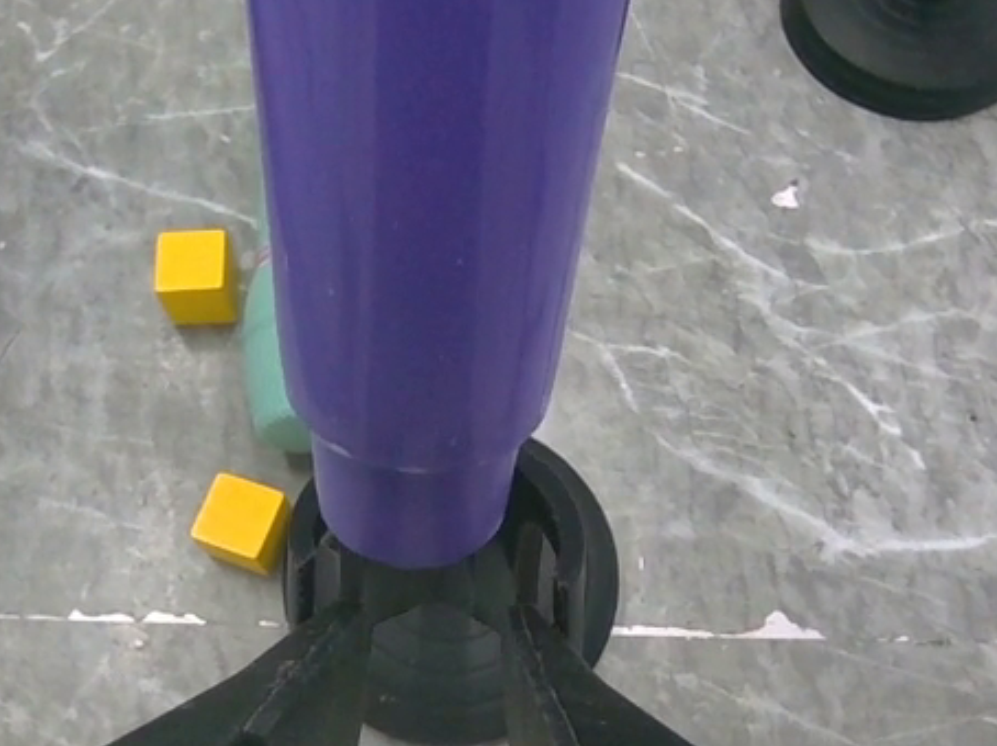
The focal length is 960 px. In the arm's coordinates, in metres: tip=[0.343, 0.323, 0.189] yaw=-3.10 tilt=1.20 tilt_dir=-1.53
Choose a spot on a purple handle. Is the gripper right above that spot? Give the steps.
Purple handle: at (433, 86)
Going straight down, the gripper lands at: (424, 628)
Offset right in the picture ≈ 0.003 m
Offset up in the picture ≈ 0.023 m
Picture right, in the arm's axes = (cos(yaw), sin(yaw)) = (cos(-3.10), sin(-3.10)) = (-0.999, -0.042)
Picture up, in the arm's axes = (-sin(yaw), cos(yaw)) = (0.042, -0.999)
Move = offset right × picture right + offset up × picture up = 0.003 × (-0.999, -0.042) + 0.023 × (0.042, -0.999) = (-0.002, -0.023) m
Goal = tip + move = (0.343, 0.323) + (-0.002, -0.023) = (0.341, 0.300) m
Distance to move = √((-0.002)² + (-0.023)²) = 0.023 m
Lined up (within 0.02 m)? 0.023 ≥ 0.02, so no
